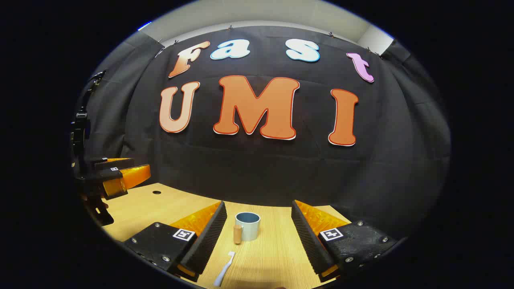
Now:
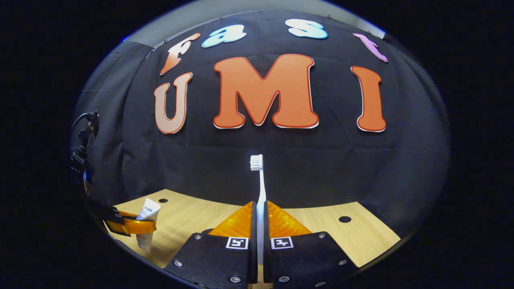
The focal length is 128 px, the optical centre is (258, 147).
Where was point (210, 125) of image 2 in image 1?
[210, 129]
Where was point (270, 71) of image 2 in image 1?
[263, 91]
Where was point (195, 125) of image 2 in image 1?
[197, 128]
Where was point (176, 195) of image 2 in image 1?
[169, 188]
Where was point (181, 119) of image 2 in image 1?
[185, 122]
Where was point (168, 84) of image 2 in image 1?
[175, 88]
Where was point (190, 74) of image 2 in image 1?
[198, 83]
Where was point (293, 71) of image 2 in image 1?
[281, 93]
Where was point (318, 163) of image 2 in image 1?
[293, 168]
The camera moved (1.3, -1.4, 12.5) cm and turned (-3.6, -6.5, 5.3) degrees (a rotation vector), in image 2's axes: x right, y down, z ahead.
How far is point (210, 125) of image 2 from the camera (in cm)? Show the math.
Same point in image 1: (210, 129)
Lens distortion: too large to triangulate
Depth by eye ≈ 47.8 cm
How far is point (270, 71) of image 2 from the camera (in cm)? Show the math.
Same point in image 1: (263, 91)
Lens distortion: too large to triangulate
Depth by eye ≈ 38.6 cm
